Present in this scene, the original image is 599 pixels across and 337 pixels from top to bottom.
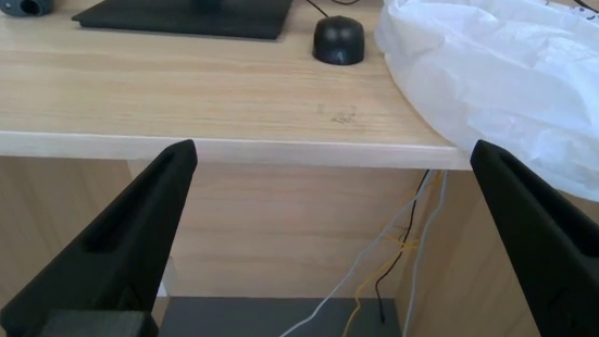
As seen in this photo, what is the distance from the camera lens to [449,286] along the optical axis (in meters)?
0.754

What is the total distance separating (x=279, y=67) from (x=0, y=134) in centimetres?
20.4

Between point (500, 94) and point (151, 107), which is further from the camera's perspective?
point (151, 107)

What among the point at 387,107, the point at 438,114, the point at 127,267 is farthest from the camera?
the point at 387,107

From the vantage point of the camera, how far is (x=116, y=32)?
35.9cm

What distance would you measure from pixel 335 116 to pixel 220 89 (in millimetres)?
94

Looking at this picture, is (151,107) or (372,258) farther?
(372,258)

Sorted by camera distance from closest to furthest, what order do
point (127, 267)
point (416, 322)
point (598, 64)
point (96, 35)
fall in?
point (127, 267) < point (598, 64) < point (96, 35) < point (416, 322)

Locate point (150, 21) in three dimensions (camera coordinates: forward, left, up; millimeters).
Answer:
(370, 156, 154)

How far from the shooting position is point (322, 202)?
0.874m

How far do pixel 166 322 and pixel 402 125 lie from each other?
1.020 metres

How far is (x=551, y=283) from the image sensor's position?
8.5cm

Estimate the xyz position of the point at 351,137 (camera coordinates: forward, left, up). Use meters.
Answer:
(0.232, -0.034, 0.020)

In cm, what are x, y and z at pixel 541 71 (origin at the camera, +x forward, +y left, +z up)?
(18.0, -12.7, 5.1)

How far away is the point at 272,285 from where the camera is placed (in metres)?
1.054

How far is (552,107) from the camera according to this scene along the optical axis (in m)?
0.182

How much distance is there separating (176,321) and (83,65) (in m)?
0.914

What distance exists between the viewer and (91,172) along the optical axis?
0.671 m

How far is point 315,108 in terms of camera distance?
26.0 cm

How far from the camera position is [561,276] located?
0.267ft

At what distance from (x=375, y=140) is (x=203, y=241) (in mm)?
805

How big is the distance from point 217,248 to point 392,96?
78.8 cm

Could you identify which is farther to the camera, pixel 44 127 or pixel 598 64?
pixel 44 127
